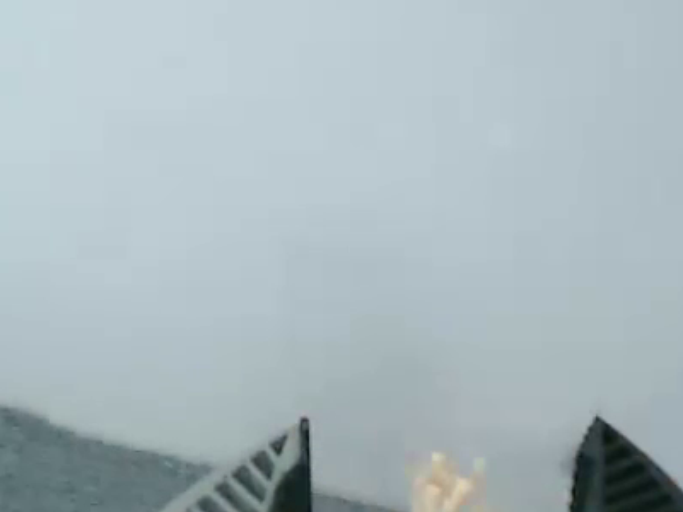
Could you estimate how far the pale wall seen at [345, 161] is from the camera?
Answer:
~34.5 centimetres.
please estimate depth for the spot at [577, 410]
Answer:
~42.6 centimetres.
Where along the depth axis is the spot at [608, 77], counting from the camera?
Answer:
~32.5 centimetres.
The spot at [618, 485] or the spot at [52, 502]: which one is nearer the camera?
Answer:
The spot at [618, 485].
Give the 3D distance separating the pale wall seen at [345, 161] and the spot at [608, 77].
Answer:
~11.6 centimetres.
distance from camera to the spot at [422, 425]?
Answer:
~43.2 centimetres.
Checking: how far is the spot at [458, 323] from my camera right now?
Answer:
~39.5 centimetres.
